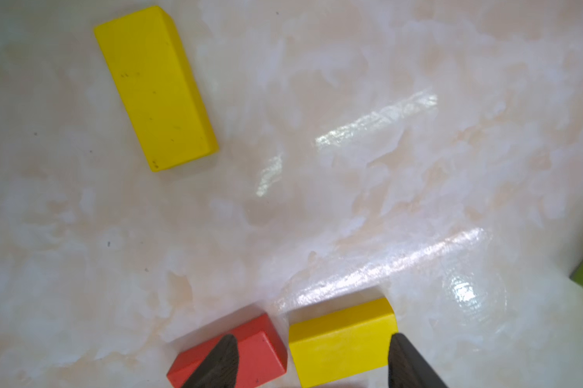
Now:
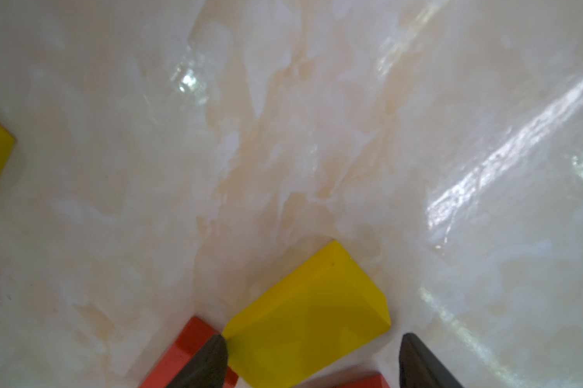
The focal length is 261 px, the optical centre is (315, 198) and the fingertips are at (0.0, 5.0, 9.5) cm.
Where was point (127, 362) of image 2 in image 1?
[180, 332]
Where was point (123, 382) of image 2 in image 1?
[161, 348]
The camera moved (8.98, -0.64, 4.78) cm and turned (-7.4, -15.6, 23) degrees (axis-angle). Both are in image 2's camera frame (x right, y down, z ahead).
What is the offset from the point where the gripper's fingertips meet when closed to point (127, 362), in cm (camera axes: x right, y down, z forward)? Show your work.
In image 1: (180, 332)
Lens distortion: small
With the camera's turn undone = (180, 332) rotated by (7.4, 15.6, -23) degrees = (311, 308)
Shift in x = 311 - 127 = 184 px
Pixels from centre = 311 - 315 = -4 px
Depth = (focal length · move right - pixels from centre · move ahead) / shift = (261 · 8.98 - (-4) · 4.78) / 184 = (2343.78 - (-19.12)) / 184 = 2362.9 / 184 = 12.8 cm
Right of the camera ≈ -9.2 cm
Down from the camera ≈ 7.6 cm
From the fingertips = (right, down, depth) - fingertips = (-9.2, 7.6, 12.8) - (0.0, 5.0, 9.5) = (-9.2, 2.6, 3.3) cm
If I closed now, would that point be between the fingertips? no
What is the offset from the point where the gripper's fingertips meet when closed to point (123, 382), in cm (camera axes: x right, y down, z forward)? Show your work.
In image 1: (161, 348)
Lens distortion: small
With the camera's turn undone = (161, 348) rotated by (7.4, 15.6, -23) degrees = (303, 324)
Shift in x = 303 - 123 = 180 px
Pixels from centre = 303 - 315 = -12 px
Depth = (focal length · move right - pixels from centre · move ahead) / shift = (261 · 8.98 - (-12) · 4.78) / 180 = (2343.78 - (-57.36)) / 180 = 2401.14 / 180 = 13.3 cm
Right of the camera ≈ -9.8 cm
Down from the camera ≈ 8.8 cm
From the fingertips = (right, down, depth) - fingertips = (-9.8, 8.8, 13.3) - (0.0, 5.0, 9.5) = (-9.8, 3.8, 3.8) cm
If I closed now, would that point be between the fingertips? no
